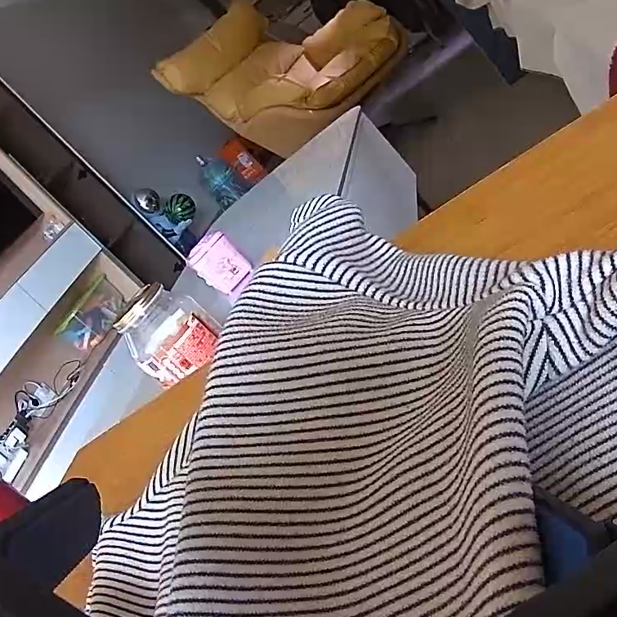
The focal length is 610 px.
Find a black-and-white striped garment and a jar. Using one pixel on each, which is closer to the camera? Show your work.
Black-and-white striped garment: pixel (341, 499), depth: about 16.4 cm
Jar: pixel (168, 337), depth: about 79.4 cm
Depths: 16.4 < 79.4
Closer: black-and-white striped garment
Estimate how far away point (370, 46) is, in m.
2.150
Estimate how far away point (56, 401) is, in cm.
255.6
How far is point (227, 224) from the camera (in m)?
1.577
